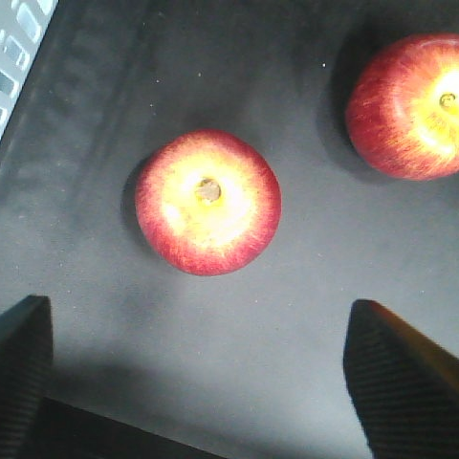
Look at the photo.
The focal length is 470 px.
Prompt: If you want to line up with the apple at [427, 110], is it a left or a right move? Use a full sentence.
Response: Relative to the end effector, the apple at [427, 110] falls on the right.

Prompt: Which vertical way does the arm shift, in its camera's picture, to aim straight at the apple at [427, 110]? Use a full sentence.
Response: In this camera frame, the fingers aim at the apple at [427, 110] once they move up.

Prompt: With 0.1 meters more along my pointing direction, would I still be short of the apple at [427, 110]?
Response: yes

